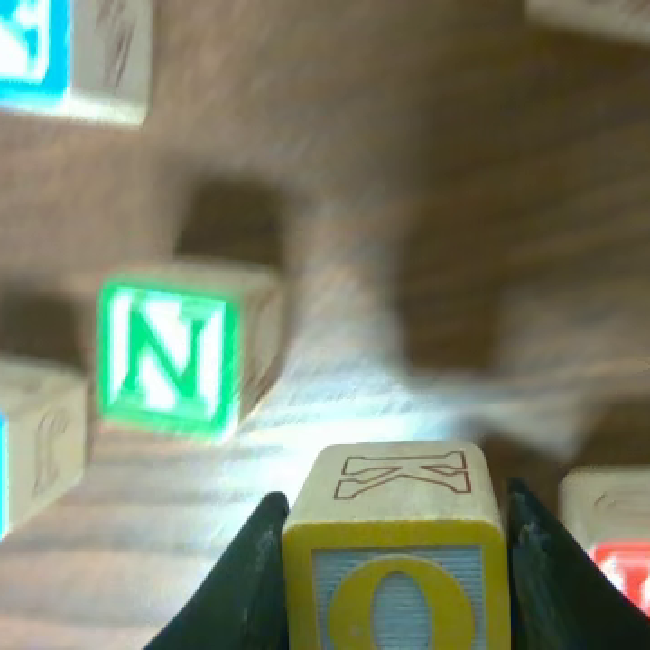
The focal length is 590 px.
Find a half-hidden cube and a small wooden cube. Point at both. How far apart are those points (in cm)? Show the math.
Half-hidden cube: pixel (49, 56), depth ≈ 10.9 cm
Small wooden cube: pixel (394, 533), depth ≈ 7.7 cm
Offset in the image plane ≈ 10.0 cm
Depth offset = 10.9 - 7.7 = 3.2 cm
Distance = √(offset in the image plane² + depth offset²) = √(10.0² + 3.2²) = 10.5 cm
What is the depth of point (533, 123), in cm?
12.9
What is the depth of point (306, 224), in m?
0.140
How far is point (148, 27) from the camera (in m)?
0.133
